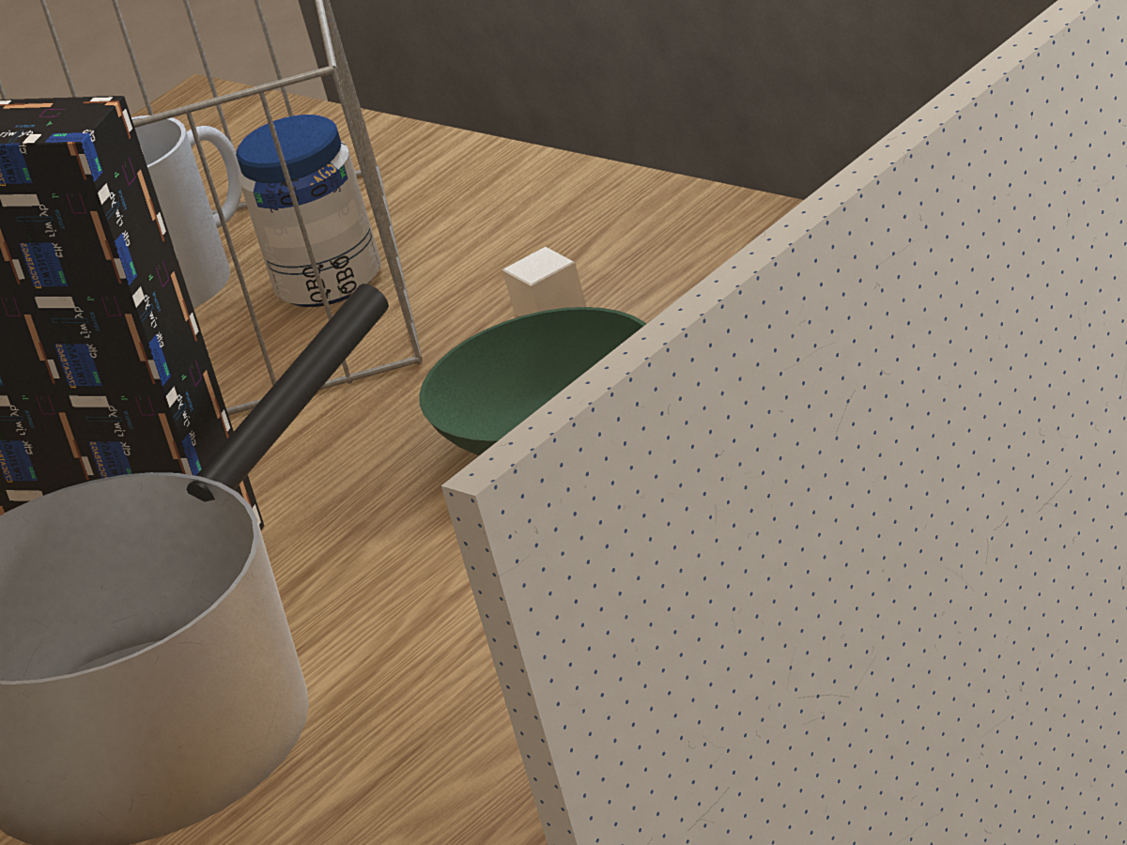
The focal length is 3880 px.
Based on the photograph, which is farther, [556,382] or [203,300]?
[203,300]

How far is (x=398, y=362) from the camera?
2.477 metres

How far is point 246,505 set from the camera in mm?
2150

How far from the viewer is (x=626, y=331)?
2388 millimetres

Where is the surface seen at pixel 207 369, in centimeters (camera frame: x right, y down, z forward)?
(-21.0, -3.1, 228.9)

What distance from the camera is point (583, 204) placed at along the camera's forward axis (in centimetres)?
261.4

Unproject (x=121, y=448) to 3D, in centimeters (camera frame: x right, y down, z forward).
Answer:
(-26.0, 1.5, 228.4)

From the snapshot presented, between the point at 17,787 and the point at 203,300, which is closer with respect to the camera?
the point at 17,787

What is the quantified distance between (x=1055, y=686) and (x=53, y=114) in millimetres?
672

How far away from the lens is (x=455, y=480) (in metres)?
1.610

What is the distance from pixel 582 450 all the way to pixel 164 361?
25.74 inches

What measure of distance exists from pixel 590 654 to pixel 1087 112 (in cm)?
39.4

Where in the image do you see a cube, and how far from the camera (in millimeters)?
(543, 283), 2467 millimeters

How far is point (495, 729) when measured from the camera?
6.937 feet

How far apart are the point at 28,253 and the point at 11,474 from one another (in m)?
0.168

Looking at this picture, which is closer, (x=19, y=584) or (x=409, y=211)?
(x=19, y=584)

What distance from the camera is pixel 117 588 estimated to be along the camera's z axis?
2246mm

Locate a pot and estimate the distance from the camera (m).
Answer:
[127,594], 2.248 m

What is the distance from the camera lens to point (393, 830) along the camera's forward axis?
2057 mm
